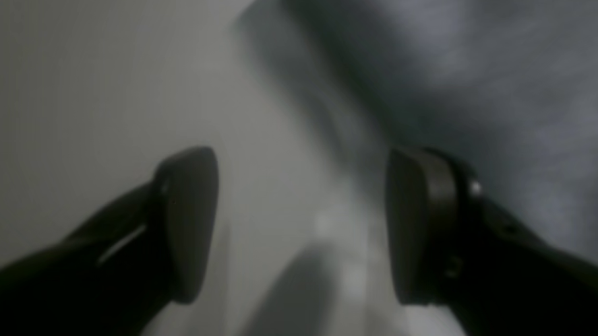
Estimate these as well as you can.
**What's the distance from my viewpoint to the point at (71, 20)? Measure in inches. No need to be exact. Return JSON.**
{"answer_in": 6}

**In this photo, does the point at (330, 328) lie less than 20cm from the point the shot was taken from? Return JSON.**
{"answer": true}

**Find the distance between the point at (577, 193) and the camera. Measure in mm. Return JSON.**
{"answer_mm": 144}

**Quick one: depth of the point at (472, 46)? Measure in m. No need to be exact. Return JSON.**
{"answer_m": 0.15}

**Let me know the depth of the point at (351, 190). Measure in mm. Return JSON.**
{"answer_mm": 147}

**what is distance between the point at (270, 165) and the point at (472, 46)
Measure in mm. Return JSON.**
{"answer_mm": 94}

